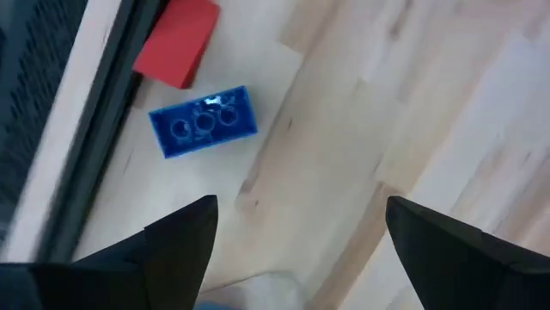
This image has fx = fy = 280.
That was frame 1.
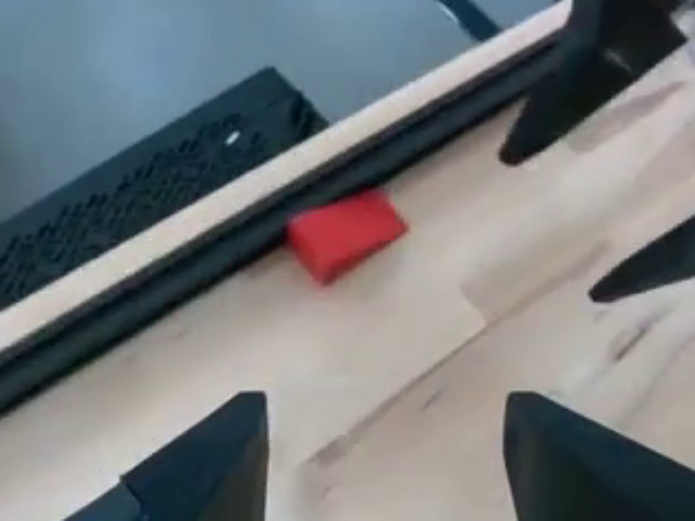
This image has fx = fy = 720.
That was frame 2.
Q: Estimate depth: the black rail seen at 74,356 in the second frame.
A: About 320 millimeters.
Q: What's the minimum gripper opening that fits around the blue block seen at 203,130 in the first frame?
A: Something like 30 millimeters.
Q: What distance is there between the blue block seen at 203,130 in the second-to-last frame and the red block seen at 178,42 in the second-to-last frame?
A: Somewhere around 53 millimeters.
